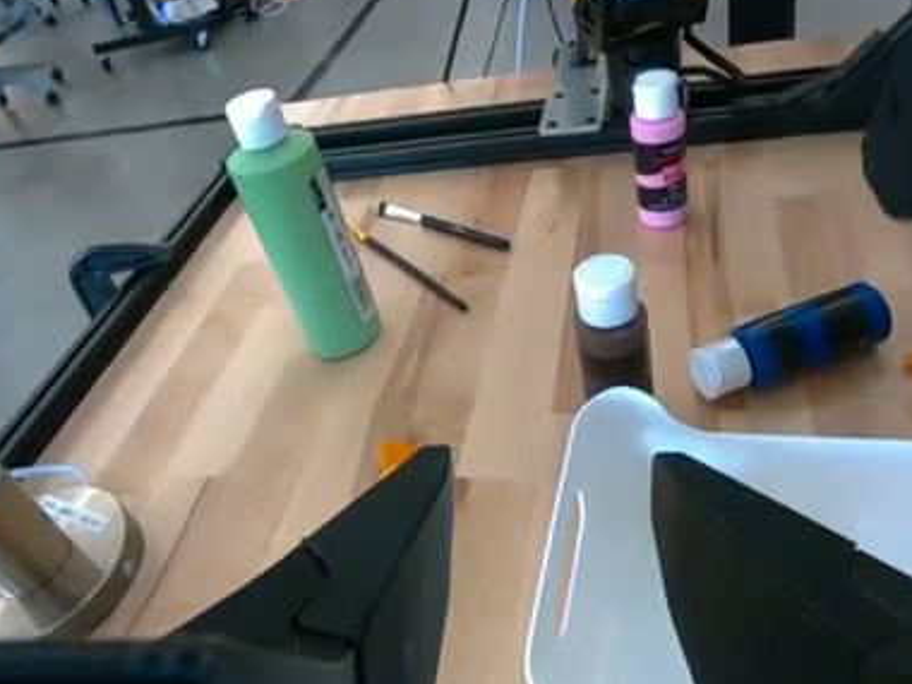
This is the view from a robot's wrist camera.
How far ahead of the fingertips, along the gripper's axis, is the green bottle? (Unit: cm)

32.8 cm

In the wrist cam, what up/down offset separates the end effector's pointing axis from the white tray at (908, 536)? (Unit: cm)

down: 12.3 cm

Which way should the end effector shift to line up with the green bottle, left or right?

left

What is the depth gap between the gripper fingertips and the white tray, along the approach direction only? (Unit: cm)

17.0 cm

